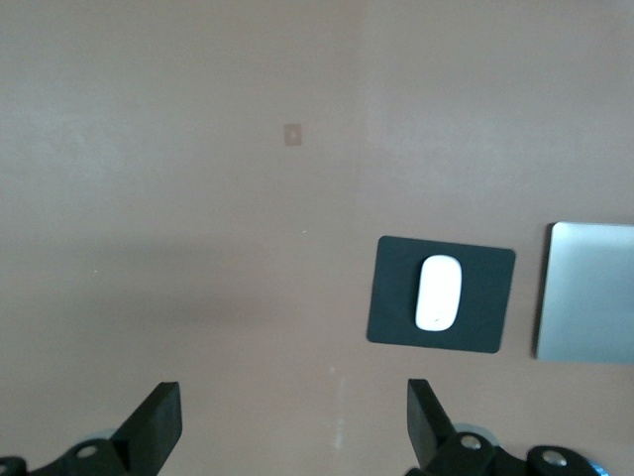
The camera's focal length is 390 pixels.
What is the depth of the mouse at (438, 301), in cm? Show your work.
Real size ~ 11.2 cm
Edges: (435, 330), (444, 255)
Size in the image = sqrt((444 - 435)**2 + (330 - 255)**2) = 76 px
Distance = focal length * real size / size in the image = 390 * 11.2 / 76 = 57.5 cm
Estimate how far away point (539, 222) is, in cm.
56.1
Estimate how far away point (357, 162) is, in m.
0.543
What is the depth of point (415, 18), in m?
0.520
